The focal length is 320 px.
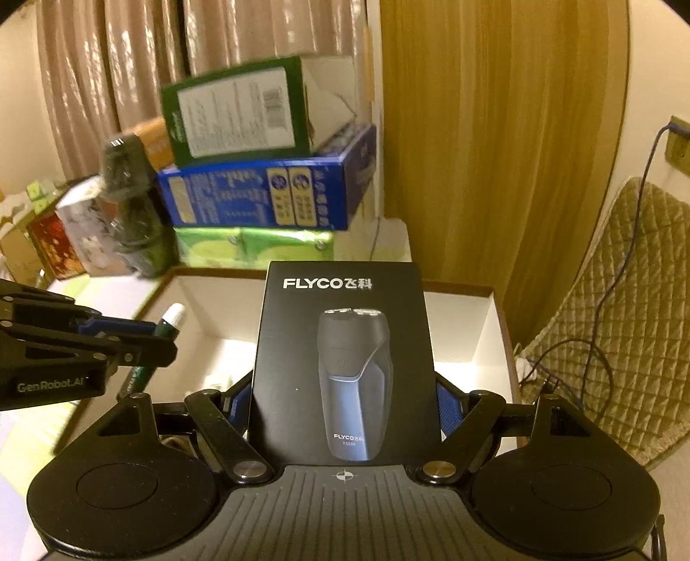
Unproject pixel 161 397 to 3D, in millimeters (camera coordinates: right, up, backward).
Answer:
(-202, -109, -306)

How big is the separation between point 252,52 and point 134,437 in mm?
1451

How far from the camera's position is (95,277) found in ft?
1.742

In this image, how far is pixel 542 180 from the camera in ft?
1.679

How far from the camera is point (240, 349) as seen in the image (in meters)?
0.382

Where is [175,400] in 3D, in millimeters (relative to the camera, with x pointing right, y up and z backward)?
(-197, -119, -329)

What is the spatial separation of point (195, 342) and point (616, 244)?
2.305 ft

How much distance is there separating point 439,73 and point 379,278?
46.6cm

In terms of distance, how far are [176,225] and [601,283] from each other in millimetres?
756

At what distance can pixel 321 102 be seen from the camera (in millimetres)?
341

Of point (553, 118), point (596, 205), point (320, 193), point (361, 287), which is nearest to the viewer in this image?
point (361, 287)

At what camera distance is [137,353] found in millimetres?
155

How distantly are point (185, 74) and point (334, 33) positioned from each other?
0.675m

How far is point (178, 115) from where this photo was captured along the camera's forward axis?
32.2 cm

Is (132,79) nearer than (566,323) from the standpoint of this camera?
No

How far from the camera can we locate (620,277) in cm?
41.9

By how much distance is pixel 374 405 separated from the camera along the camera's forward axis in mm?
109

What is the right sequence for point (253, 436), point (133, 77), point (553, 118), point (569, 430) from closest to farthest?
1. point (569, 430)
2. point (253, 436)
3. point (553, 118)
4. point (133, 77)

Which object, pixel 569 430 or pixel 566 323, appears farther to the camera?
pixel 566 323

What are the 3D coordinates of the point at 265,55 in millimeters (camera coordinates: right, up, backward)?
(-322, 1009, -1028)

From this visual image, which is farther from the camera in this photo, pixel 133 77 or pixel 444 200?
pixel 133 77

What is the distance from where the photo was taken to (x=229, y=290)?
33.0cm

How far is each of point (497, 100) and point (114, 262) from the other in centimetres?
75.1
